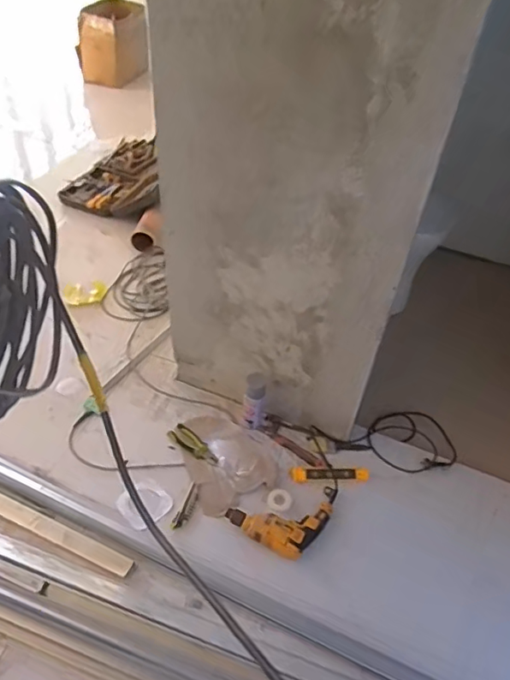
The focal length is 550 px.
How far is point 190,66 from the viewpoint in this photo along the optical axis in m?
1.19

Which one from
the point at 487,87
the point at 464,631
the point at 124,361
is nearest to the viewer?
the point at 464,631

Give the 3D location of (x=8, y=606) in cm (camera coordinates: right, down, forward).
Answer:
(-58.8, 63.7, 130.5)

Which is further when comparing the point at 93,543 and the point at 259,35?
the point at 93,543

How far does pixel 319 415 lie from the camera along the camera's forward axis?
1.71 m

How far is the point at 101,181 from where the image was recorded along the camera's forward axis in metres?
2.71

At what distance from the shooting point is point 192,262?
150.8 centimetres

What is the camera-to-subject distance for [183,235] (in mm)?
1473

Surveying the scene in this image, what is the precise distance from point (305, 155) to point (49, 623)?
1.25 meters

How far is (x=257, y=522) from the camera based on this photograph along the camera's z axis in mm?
1468

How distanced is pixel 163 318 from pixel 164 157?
0.83 meters

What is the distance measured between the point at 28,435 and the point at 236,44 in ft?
4.16

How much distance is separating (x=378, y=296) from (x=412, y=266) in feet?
2.92

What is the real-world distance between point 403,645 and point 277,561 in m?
0.35

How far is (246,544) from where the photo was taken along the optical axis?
144.4 cm

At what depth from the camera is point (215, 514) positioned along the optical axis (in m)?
1.52

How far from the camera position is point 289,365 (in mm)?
1628

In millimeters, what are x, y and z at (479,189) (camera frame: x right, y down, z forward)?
(964, -645, 2344)

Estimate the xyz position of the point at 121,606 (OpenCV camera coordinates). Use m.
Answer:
(-0.329, 0.654, 1.340)

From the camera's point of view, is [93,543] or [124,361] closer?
[93,543]

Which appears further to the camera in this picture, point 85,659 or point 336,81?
point 85,659

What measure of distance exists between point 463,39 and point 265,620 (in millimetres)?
1323

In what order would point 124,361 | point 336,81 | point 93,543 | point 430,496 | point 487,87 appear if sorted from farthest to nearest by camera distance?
1. point 487,87
2. point 124,361
3. point 430,496
4. point 93,543
5. point 336,81
